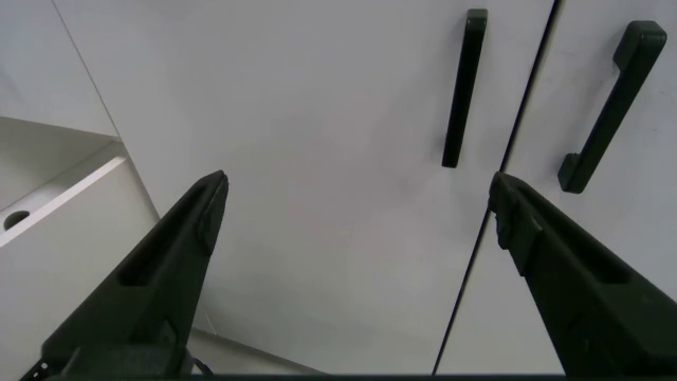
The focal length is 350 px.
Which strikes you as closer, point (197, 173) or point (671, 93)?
point (671, 93)

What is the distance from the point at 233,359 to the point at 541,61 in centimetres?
67.2

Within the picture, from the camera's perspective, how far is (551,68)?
8.07 inches

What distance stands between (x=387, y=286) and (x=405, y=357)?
14.9 cm

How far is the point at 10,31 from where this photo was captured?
0.338 metres

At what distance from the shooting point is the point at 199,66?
0.924 feet

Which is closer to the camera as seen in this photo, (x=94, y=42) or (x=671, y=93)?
(x=671, y=93)

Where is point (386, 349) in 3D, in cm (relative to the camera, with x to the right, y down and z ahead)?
(6.9, 21.6, 47.0)

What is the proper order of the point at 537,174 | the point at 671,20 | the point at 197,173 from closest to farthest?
1. the point at 671,20
2. the point at 537,174
3. the point at 197,173

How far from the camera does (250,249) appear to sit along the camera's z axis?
0.429 meters

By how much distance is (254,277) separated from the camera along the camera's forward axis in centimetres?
47.4

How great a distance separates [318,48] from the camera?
23.9cm

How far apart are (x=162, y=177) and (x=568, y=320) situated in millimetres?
412

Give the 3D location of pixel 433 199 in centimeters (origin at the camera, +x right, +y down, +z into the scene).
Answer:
(8.1, 0.6, 28.9)

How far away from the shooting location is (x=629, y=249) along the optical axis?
0.261 metres

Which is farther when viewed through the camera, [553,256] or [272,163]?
[272,163]

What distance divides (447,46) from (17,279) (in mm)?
453

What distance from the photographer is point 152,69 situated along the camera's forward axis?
30.1cm

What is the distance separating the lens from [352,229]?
1.129 feet

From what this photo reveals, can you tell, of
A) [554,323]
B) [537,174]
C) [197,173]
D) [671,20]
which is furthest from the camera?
[197,173]

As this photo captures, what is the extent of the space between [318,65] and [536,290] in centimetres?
20.5

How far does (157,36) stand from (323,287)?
0.316m

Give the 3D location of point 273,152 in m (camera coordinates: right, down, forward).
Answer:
(-0.058, -0.036, 0.315)
